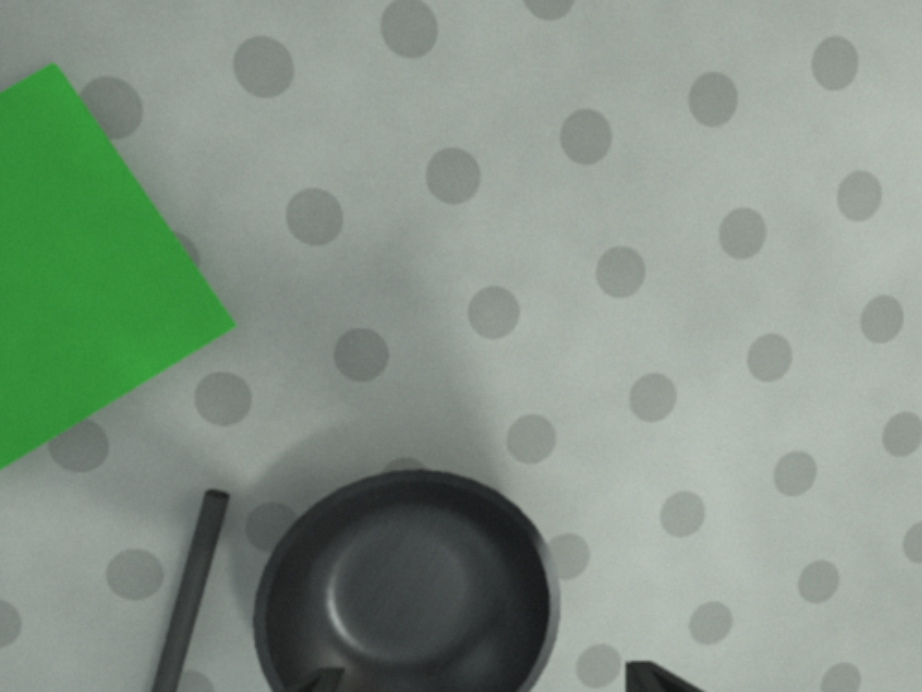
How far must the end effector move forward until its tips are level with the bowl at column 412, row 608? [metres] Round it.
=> It's 0.05 m.
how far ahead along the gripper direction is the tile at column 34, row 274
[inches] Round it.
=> Around 1 in to go.
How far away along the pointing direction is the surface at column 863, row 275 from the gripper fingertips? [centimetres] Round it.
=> That'd be 6 cm.
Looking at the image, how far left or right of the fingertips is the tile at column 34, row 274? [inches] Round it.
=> About 4 in left, I think.
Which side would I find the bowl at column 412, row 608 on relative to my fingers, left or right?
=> Looks like left.
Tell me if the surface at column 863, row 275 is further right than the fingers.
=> yes
